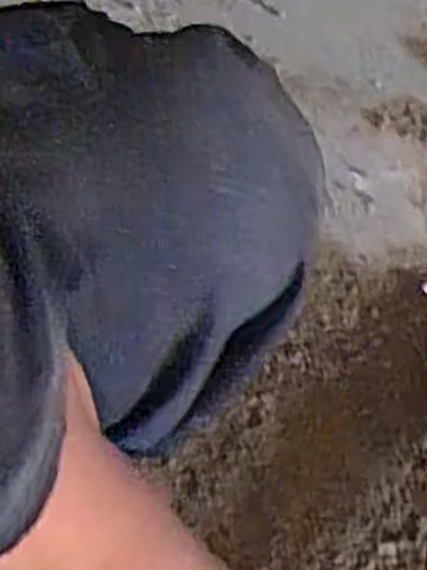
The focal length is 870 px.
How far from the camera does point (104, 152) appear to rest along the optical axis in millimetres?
306

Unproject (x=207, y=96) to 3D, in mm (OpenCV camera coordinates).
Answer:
(-2, -70, 315)

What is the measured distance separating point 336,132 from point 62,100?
0.466 m

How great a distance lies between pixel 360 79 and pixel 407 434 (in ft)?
1.077

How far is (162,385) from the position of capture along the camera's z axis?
0.339 meters

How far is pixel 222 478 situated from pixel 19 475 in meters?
0.363

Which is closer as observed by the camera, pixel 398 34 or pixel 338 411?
pixel 338 411

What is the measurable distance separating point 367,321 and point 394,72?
0.250 m

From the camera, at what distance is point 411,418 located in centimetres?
62.4

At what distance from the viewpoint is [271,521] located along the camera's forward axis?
0.604 m

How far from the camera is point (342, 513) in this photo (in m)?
0.603

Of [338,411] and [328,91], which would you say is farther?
[328,91]

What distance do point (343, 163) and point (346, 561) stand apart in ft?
1.025

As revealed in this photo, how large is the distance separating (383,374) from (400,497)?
3.40 inches

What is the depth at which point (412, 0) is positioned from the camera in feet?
2.621

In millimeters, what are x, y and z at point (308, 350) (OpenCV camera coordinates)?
(71, 48, 655)

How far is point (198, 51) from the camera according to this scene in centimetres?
32.7

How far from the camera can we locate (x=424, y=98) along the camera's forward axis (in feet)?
2.462

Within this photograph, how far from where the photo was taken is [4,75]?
1.028 ft

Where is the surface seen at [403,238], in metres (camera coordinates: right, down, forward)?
(0.153, -0.038, 0.691)
